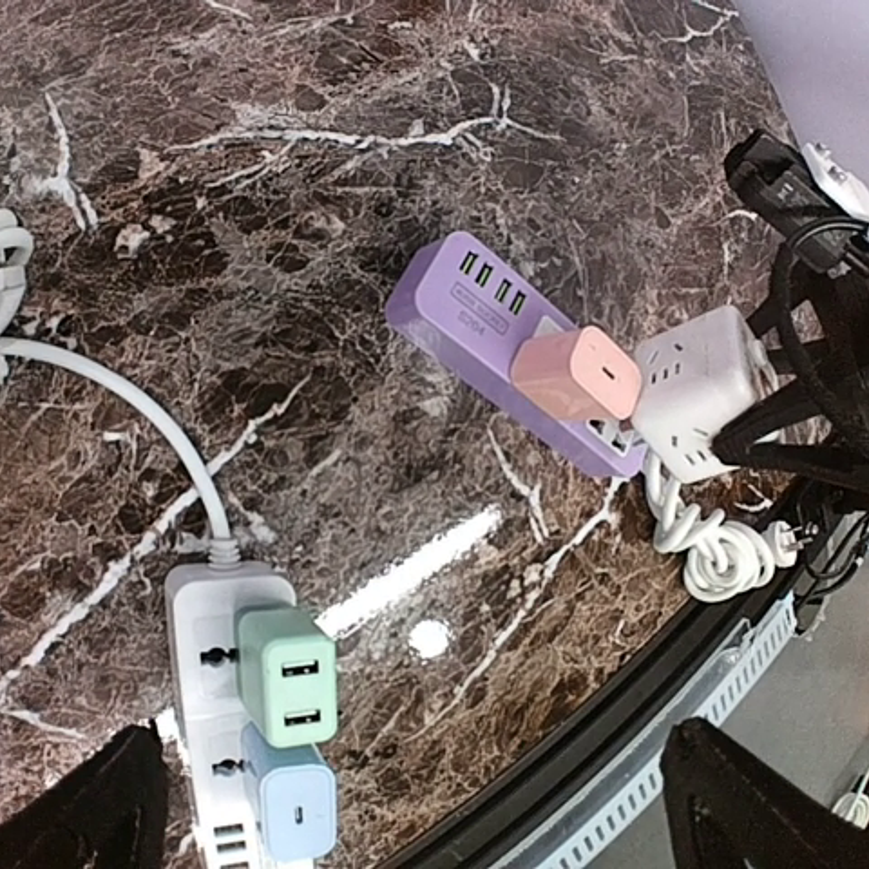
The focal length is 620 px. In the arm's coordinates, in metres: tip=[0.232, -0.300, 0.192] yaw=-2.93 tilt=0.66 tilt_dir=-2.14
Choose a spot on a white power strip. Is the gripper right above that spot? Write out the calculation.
White power strip: at (203, 596)
Going straight down, the gripper lands at: (231, 593)
Gap right in the picture ≈ -0.010 m
Gap up in the picture ≈ -0.001 m
Picture right, in the arm's axes = (cos(yaw), sin(yaw)) = (cos(-2.93), sin(-2.93)) = (-0.978, -0.210)
Picture up, in the arm's axes = (-sin(yaw), cos(yaw)) = (0.210, -0.978)
Move = gap right · picture right + gap up · picture up = -0.010 · (-0.978, -0.210) + (-0.001) · (0.210, -0.978) = (0.010, 0.003) m
Goal = tip + move = (0.232, -0.300) + (0.010, 0.003) = (0.242, -0.297) m
Distance to move = √(0.010² + 0.003²) = 0.010 m
Lined up (within 0.02 m)? 0.010 < 0.02, so yes
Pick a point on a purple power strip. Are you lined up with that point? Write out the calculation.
Purple power strip: at (462, 306)
Going straight down, the gripper lands at: (231, 593)
Gap right in the picture ≈ 0.104 m
Gap up in the picture ≈ 0.117 m
Picture right, in the arm's axes = (cos(yaw), sin(yaw)) = (cos(-2.93), sin(-2.93)) = (-0.978, -0.210)
Picture up, in the arm's axes = (-sin(yaw), cos(yaw)) = (0.210, -0.978)
Move = gap right · picture right + gap up · picture up = 0.104 · (-0.978, -0.210) + 0.117 · (0.210, -0.978) = (-0.077, -0.136) m
Goal = tip + move = (0.232, -0.300) + (-0.077, -0.136) = (0.155, -0.436) m
Distance to move = √((-0.077)² + (-0.136)²) = 0.156 m
Lined up (within 0.02 m)? 0.156 ≥ 0.02, so no
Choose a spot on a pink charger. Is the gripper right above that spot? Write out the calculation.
Pink charger: at (574, 375)
Going straight down, the gripper lands at: (231, 593)
Gap right in the picture ≈ 0.130 m
Gap up in the picture ≈ 0.082 m
Picture right, in the arm's axes = (cos(yaw), sin(yaw)) = (cos(-2.93), sin(-2.93)) = (-0.978, -0.210)
Picture up, in the arm's axes = (-sin(yaw), cos(yaw)) = (0.210, -0.978)
Move = gap right · picture right + gap up · picture up = 0.130 · (-0.978, -0.210) + 0.082 · (0.210, -0.978) = (-0.110, -0.107) m
Goal = tip + move = (0.232, -0.300) + (-0.110, -0.107) = (0.122, -0.407) m
Distance to move = √((-0.110)² + (-0.107)²) = 0.153 m
Lined up (within 0.02 m)? 0.153 ≥ 0.02, so no
